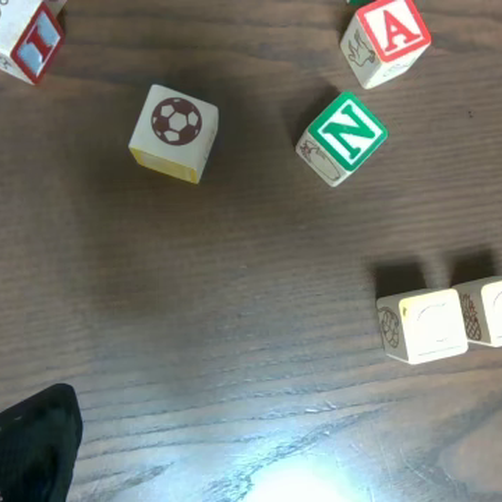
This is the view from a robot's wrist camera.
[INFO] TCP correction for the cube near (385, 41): right by 1.7 inches, up by 2.7 inches
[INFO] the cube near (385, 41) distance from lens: 8.4 inches
